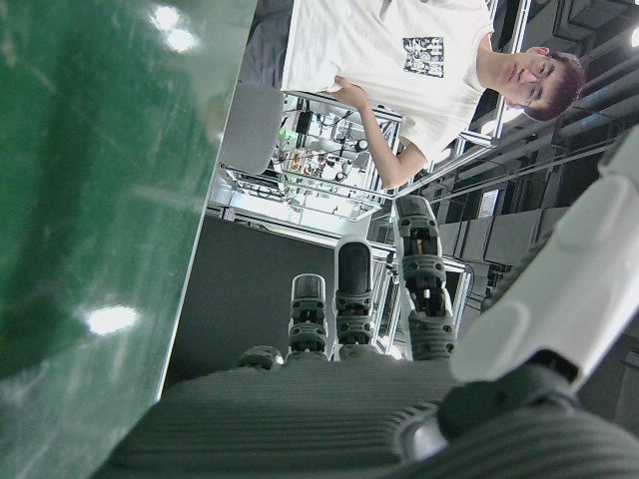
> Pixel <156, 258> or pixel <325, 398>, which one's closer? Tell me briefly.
Should be pixel <325, 398>.
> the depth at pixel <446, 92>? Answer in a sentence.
It's roughly 1353 millimetres from the lens.
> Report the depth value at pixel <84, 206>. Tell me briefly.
Roughly 116 millimetres from the viewpoint.
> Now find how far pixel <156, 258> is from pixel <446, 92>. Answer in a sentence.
The distance is about 1323 millimetres.
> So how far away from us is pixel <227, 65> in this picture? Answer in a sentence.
Its depth is about 223 millimetres.
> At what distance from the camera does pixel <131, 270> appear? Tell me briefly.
Depth: 161 millimetres.
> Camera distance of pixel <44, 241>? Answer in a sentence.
I'd estimate 102 millimetres.
